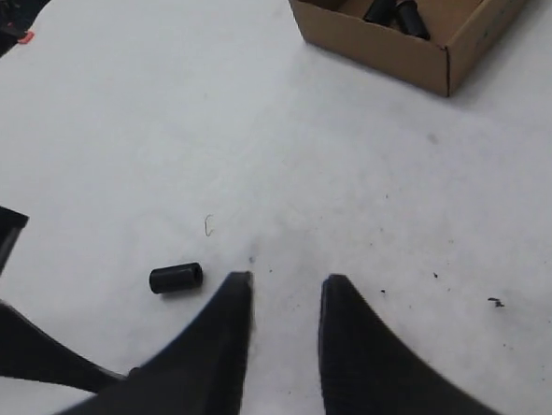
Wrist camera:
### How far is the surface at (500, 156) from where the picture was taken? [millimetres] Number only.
304

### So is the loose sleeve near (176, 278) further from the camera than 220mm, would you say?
yes

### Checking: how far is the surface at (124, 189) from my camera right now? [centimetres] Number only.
41.0

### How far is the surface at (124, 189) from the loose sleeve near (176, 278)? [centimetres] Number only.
12.2

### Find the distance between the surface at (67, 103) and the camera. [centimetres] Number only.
49.7

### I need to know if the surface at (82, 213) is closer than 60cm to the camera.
yes

